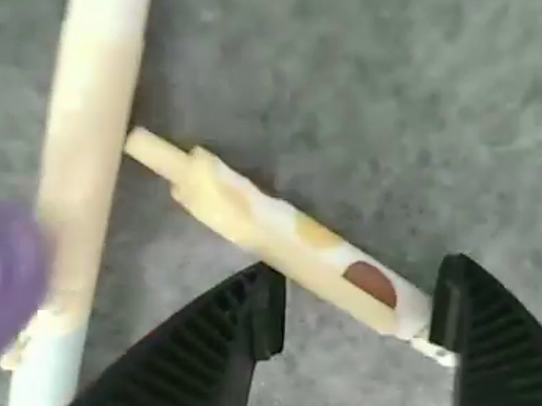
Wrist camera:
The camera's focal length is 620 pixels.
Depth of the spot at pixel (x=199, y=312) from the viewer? The camera is 10.9 cm from the spot at pixel (x=199, y=312).
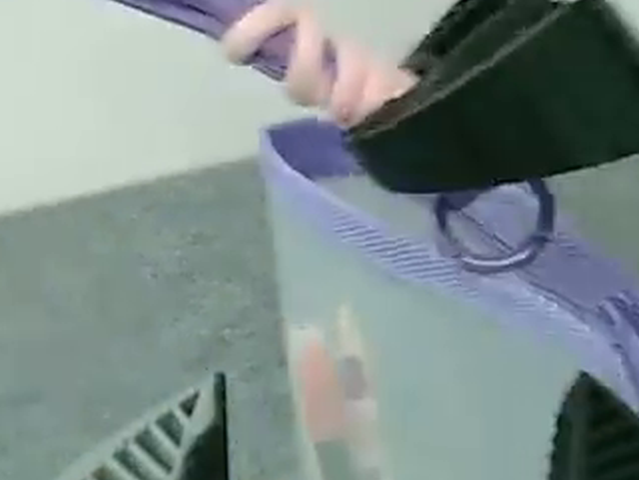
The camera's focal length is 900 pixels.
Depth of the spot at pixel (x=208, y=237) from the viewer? The camera is 54.4 cm from the spot at pixel (x=208, y=237).
